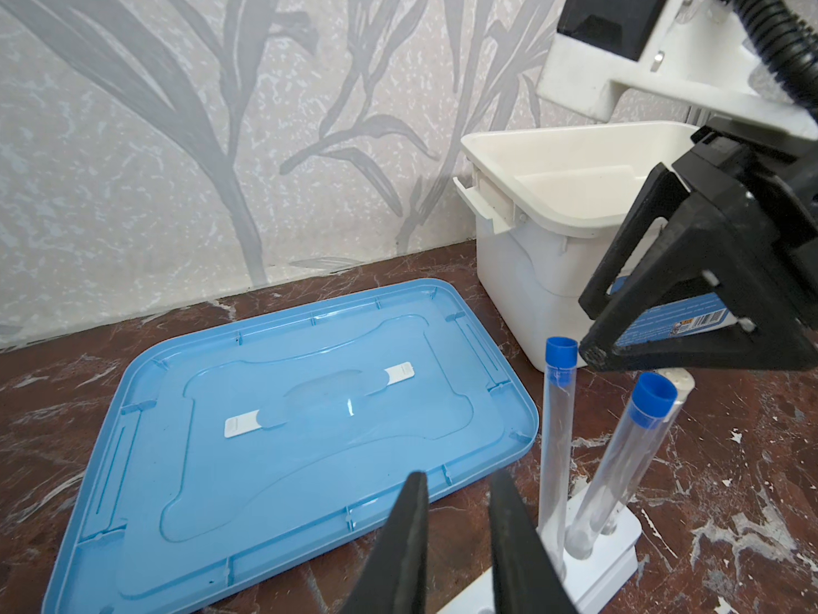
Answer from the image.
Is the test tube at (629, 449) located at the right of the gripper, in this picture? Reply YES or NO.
YES

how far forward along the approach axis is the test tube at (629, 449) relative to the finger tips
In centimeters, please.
5.7 centimeters

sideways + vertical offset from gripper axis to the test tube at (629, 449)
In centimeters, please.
right: 7.9 centimeters; down: 5.2 centimeters

